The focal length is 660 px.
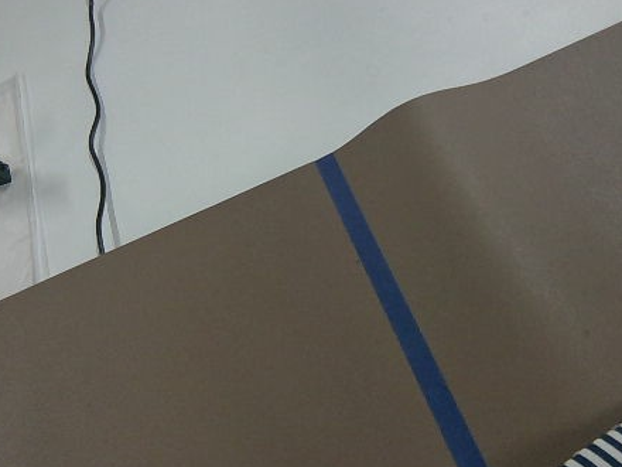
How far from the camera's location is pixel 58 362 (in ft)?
1.025

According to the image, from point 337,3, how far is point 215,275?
316 millimetres

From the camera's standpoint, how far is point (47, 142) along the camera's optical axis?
0.545 metres

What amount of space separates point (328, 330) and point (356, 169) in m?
0.083

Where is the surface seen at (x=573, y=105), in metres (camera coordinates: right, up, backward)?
(0.124, 0.060, -0.310)

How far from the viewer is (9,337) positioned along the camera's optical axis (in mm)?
326

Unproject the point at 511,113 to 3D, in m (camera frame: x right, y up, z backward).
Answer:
(0.096, 0.057, -0.316)

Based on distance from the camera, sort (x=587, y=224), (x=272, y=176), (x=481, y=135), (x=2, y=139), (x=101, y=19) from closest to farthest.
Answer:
(x=587, y=224) < (x=481, y=135) < (x=272, y=176) < (x=2, y=139) < (x=101, y=19)

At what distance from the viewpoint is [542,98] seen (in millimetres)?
316

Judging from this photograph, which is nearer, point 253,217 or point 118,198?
point 253,217

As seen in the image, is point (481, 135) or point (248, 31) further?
point (248, 31)

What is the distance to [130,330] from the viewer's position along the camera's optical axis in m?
0.311

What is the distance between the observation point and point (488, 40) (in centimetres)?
48.4

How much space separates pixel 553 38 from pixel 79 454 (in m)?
0.405

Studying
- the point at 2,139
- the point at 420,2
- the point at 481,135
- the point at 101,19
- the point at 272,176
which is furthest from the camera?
the point at 101,19

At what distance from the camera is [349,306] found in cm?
28.7

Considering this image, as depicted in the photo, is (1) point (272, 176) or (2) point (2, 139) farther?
(2) point (2, 139)

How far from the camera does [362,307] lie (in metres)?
0.285

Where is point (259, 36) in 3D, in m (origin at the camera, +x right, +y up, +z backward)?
(-0.042, 0.162, -0.545)

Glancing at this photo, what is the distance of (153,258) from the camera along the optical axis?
1.075ft

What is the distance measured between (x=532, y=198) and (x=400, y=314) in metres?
0.079

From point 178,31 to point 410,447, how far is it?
0.438 m
